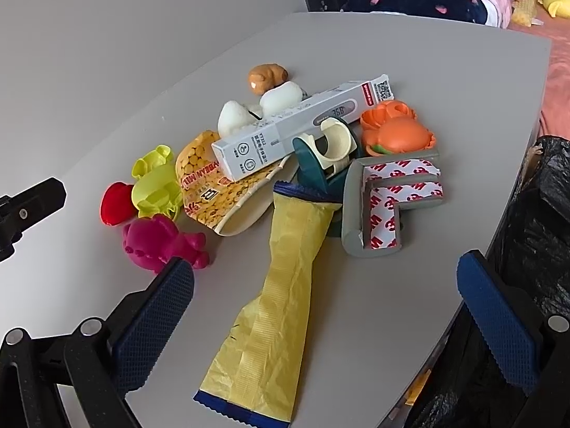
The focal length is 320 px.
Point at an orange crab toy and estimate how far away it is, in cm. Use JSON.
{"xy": [392, 129], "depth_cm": 21.8}
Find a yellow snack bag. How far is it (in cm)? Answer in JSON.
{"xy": [218, 203], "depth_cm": 20.7}
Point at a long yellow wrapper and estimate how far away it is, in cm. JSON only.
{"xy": [256, 368], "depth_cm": 13.1}
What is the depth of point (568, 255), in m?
0.354
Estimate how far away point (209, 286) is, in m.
0.193
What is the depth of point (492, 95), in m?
0.270
